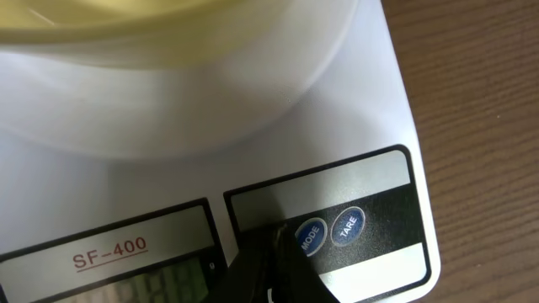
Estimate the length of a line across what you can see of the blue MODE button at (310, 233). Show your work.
Physical size: about 1.1 cm
Opposite edges: (301, 224), (322, 245)
Apparent size = sqrt((322 - 301)^2 + (245 - 224)^2) = 30 px
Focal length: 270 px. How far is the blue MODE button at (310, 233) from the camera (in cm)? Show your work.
Distance from the camera = focal length * physical size / apparent size = 270 * 1.1 / 30 = 9.9 cm
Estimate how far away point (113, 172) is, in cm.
8.7
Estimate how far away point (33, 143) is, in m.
0.083
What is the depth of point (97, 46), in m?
0.089
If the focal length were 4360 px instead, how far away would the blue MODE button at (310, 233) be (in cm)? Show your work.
Distance from the camera = focal length * physical size / apparent size = 4360 * 1.1 / 30 = 159.9 cm
